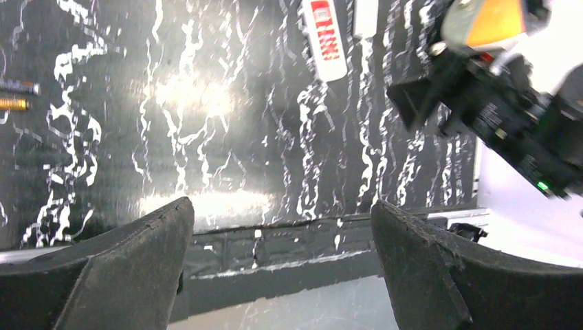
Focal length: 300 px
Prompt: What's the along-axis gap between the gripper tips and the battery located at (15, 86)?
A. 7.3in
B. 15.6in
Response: A

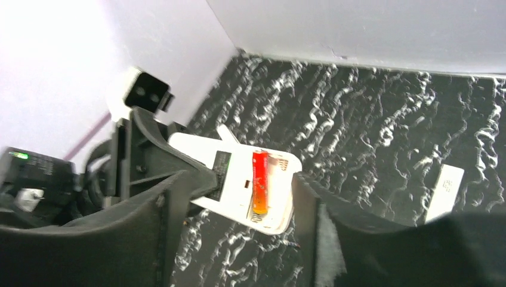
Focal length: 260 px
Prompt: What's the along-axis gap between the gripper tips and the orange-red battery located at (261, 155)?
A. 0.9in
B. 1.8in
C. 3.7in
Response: A

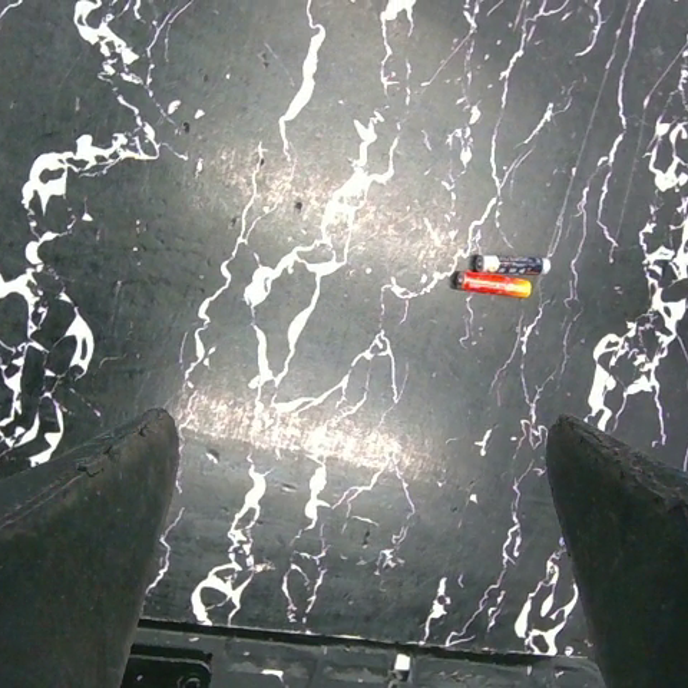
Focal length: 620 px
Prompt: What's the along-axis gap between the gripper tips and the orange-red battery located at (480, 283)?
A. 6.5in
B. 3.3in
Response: A

